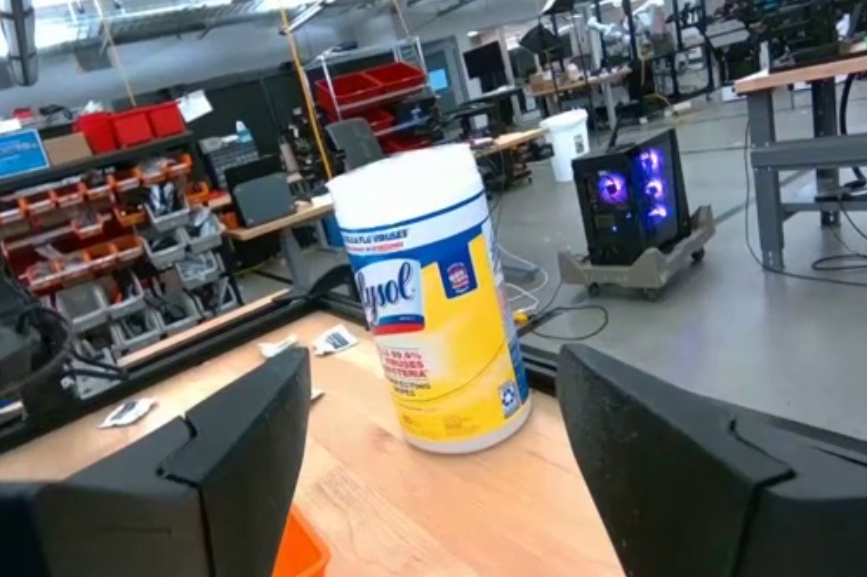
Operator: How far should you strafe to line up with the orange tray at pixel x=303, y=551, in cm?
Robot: left: 4.9 cm
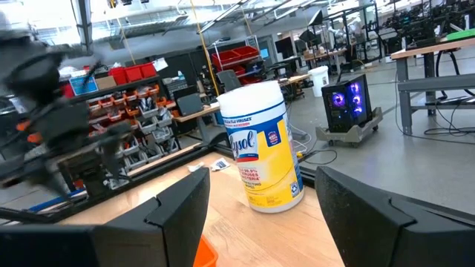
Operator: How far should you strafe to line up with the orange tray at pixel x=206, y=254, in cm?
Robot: left: 5.0 cm
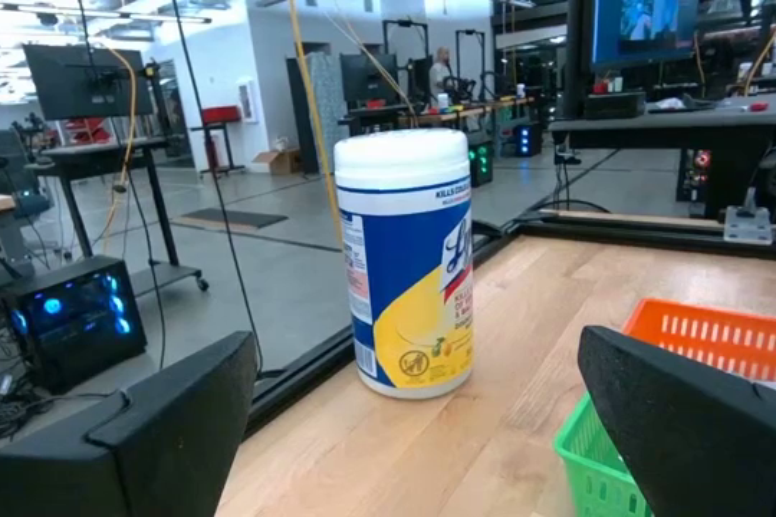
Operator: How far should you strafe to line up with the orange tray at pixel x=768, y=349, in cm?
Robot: right: 29.4 cm
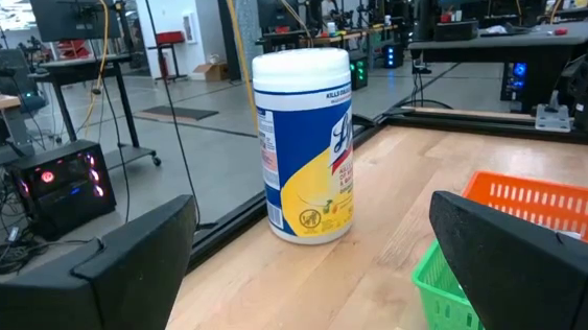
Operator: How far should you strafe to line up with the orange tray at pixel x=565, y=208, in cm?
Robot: right: 29.3 cm
